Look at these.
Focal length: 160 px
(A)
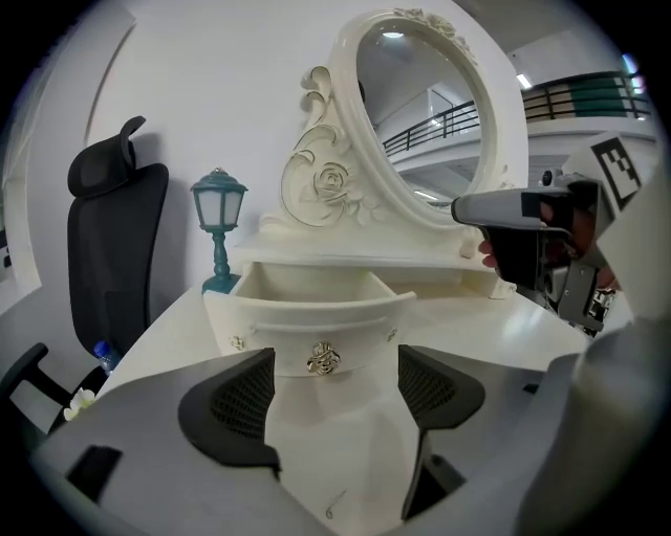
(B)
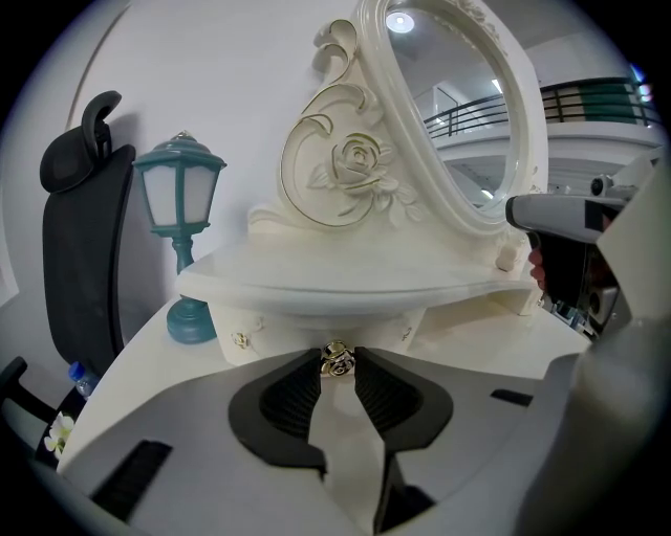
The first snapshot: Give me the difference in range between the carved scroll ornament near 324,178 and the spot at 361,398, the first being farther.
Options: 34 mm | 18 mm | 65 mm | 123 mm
123 mm

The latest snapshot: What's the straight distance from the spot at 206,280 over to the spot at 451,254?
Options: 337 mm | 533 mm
337 mm

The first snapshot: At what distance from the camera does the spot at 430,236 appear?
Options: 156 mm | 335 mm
335 mm

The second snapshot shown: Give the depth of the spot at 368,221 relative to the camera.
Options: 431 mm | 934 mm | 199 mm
199 mm

